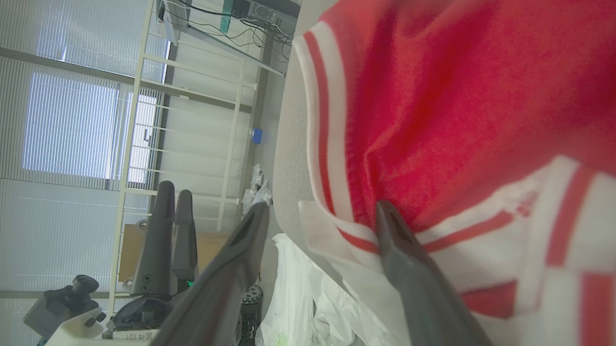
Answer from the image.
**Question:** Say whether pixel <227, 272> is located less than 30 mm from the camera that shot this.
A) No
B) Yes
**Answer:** A

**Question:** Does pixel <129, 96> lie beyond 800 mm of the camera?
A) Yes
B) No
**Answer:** A

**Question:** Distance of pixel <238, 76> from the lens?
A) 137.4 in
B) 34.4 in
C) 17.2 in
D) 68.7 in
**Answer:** D

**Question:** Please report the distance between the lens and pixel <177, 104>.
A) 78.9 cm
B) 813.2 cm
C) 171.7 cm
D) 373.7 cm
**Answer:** C

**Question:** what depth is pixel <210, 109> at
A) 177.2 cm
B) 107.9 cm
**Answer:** A

